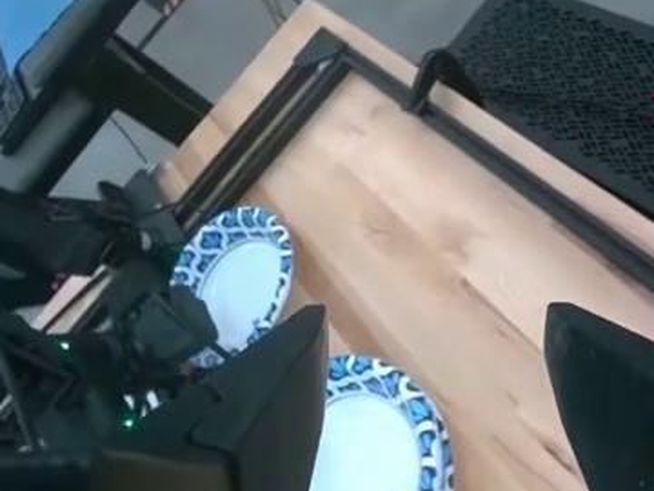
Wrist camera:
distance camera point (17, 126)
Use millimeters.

The camera is 1018mm from point (17, 126).

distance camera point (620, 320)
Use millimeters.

The camera is 457mm from point (620, 320).

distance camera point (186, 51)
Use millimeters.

The camera is 2623mm from point (186, 51).

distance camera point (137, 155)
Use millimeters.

The camera is 1022mm from point (137, 155).

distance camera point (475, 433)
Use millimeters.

The camera is 494mm from point (475, 433).

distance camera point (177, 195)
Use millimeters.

The camera is 848mm from point (177, 195).

